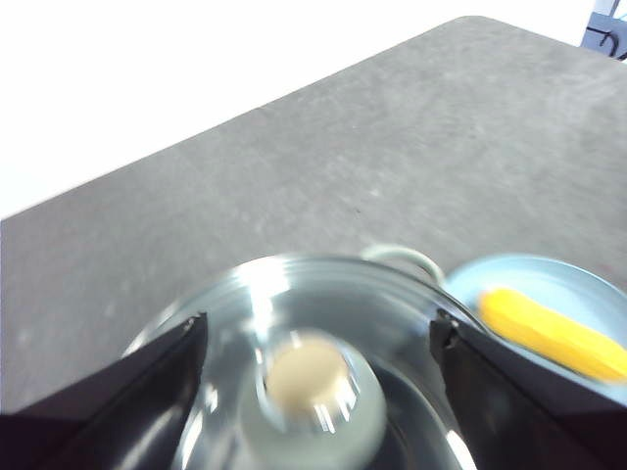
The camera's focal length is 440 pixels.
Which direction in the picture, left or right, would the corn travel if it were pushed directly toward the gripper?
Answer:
left
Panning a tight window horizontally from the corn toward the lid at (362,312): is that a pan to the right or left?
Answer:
left
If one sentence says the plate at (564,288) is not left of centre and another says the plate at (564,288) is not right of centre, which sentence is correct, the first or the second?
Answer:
the first
